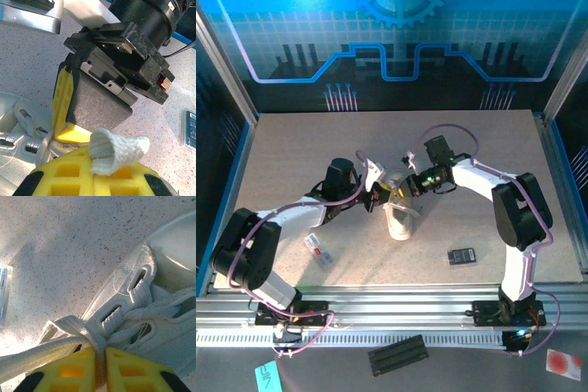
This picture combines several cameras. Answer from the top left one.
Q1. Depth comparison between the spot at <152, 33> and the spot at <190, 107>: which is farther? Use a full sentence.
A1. Between the spot at <152, 33> and the spot at <190, 107>, the one lying at greater depth is the spot at <190, 107>.

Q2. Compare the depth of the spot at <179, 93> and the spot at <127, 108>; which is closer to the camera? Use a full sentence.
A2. Of the spot at <179, 93> and the spot at <127, 108>, the lower depth value goes to the spot at <127, 108>.

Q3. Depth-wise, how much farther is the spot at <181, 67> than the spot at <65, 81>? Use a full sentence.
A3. Compared with the spot at <65, 81>, the spot at <181, 67> is farther from the lens by 30.9 cm.

